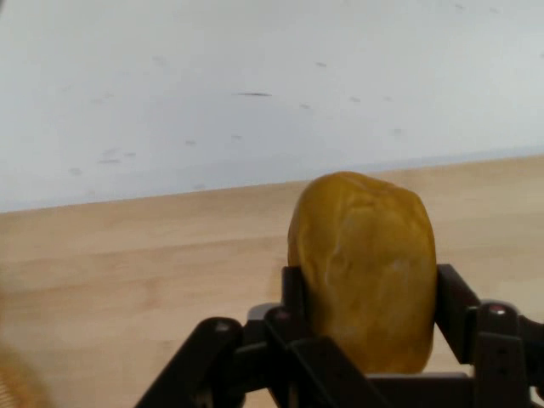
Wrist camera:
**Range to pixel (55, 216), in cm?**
46.6

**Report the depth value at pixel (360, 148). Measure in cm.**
48.2

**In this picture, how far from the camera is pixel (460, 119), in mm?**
466

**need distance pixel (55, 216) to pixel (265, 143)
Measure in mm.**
201

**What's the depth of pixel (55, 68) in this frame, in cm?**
46.5

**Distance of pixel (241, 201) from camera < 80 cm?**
Yes

